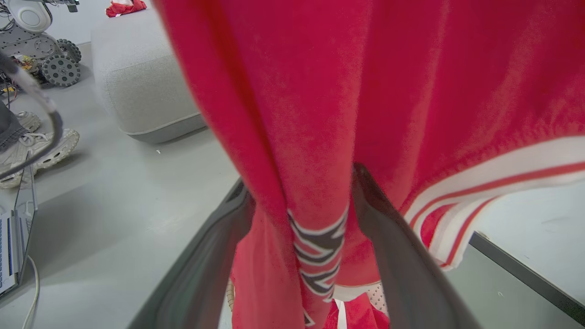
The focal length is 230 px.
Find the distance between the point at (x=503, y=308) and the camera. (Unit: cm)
About 45.7 cm

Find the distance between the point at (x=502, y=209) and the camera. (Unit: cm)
About 44.3 cm

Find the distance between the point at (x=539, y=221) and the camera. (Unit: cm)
About 39.3 cm

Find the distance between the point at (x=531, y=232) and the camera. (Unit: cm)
About 41.0 cm

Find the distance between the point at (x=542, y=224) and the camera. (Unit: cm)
About 39.0 cm

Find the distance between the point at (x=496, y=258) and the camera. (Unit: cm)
About 49.0 cm

